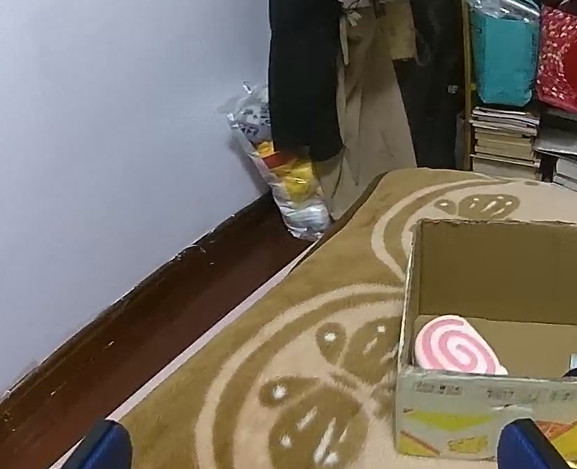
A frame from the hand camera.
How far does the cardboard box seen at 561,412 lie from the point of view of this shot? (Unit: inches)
Approx. 7.9 in.
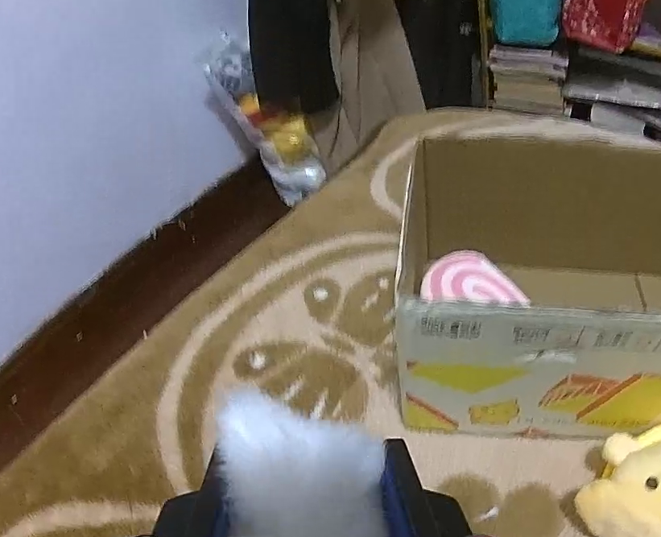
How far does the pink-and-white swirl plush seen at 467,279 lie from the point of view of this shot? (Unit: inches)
Approx. 10.8 in.
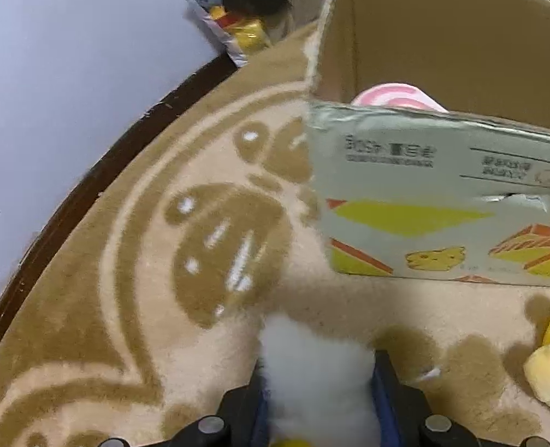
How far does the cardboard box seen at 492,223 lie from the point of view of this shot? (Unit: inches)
Approx. 4.1 in.
